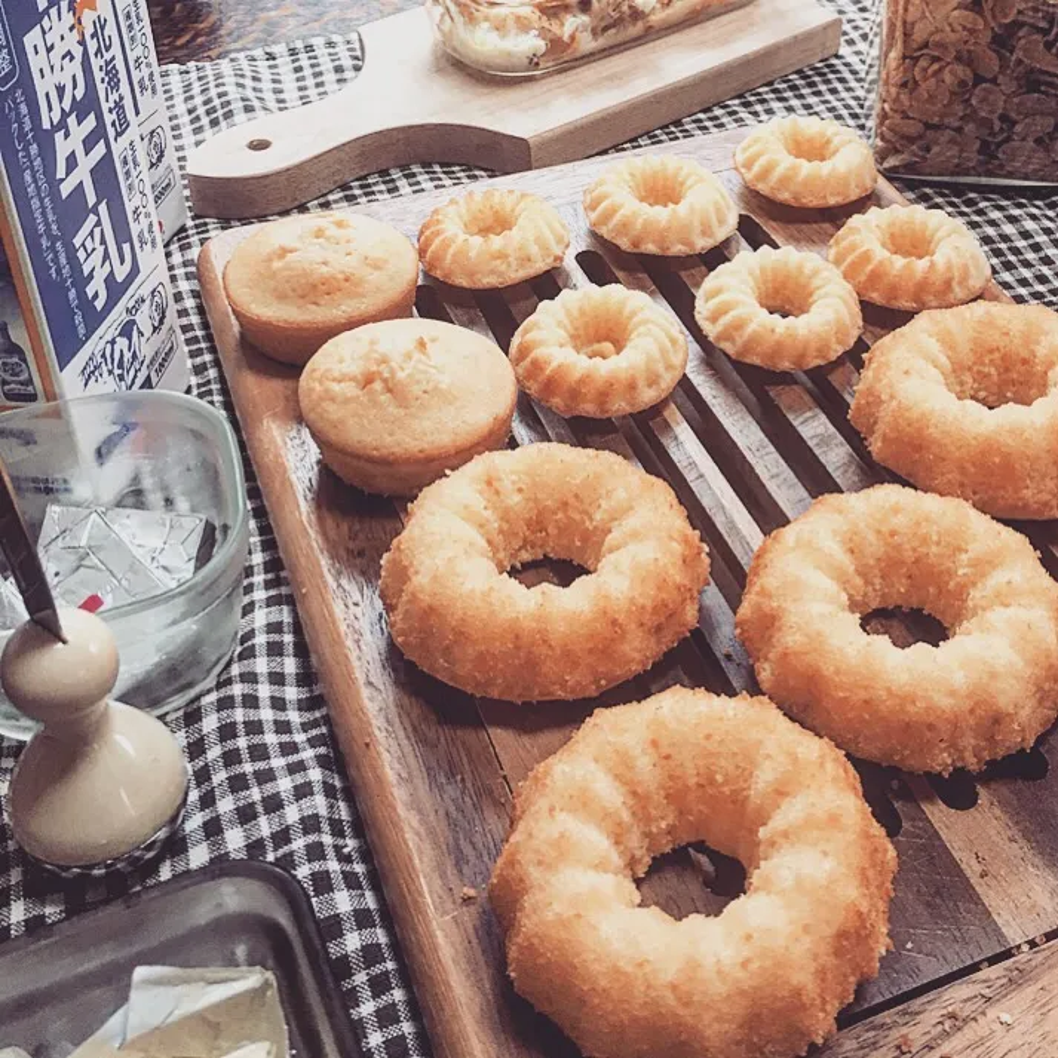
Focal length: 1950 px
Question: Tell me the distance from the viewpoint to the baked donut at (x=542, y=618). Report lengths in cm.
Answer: approximately 45.6 cm

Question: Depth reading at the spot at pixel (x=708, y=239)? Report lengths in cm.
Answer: approximately 58.3 cm

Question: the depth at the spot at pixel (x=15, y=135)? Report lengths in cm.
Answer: approximately 44.0 cm

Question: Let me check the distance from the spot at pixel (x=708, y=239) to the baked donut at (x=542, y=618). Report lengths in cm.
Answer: approximately 17.4 cm

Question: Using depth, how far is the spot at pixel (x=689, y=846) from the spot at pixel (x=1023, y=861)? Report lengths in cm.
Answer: approximately 7.4 cm

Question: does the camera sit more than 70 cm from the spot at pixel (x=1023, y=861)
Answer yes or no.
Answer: no

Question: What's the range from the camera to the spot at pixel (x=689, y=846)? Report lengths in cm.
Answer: approximately 43.9 cm

